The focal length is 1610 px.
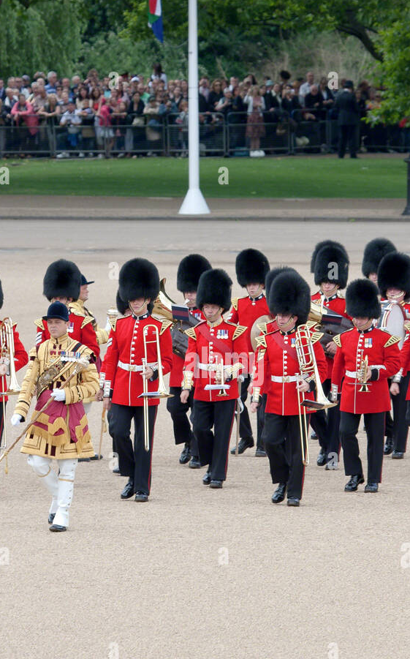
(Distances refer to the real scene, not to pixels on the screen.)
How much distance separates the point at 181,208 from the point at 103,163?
1193 cm

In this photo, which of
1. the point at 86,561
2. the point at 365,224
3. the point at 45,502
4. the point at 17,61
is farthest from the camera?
the point at 17,61

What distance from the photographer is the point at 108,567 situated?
8.02 m

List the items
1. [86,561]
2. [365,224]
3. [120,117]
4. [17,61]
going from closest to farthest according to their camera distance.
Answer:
[86,561], [365,224], [120,117], [17,61]

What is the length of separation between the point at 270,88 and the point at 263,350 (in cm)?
2947

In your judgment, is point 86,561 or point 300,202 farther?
point 300,202

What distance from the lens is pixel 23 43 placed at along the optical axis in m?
46.5

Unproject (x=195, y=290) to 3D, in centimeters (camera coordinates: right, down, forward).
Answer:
(-7, -30, 1215)

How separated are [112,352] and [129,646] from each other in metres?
3.64

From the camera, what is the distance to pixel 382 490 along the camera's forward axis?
33.7ft

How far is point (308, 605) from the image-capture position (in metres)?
7.34

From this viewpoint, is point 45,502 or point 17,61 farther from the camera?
point 17,61

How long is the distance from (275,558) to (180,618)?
3.89 feet

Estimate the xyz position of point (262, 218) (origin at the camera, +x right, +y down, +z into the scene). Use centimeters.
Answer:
(95, -184, 2686)

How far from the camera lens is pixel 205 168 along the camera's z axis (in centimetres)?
3695

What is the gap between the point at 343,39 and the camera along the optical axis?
177 ft

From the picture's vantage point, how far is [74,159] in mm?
39416

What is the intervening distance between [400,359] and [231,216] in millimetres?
16638

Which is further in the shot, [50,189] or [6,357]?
[50,189]

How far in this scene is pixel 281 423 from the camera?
32.7 ft

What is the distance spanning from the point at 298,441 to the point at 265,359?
0.57 metres

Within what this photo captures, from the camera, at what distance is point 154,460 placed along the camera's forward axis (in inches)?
454

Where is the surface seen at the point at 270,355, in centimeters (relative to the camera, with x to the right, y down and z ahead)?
(41, 16, 1009)
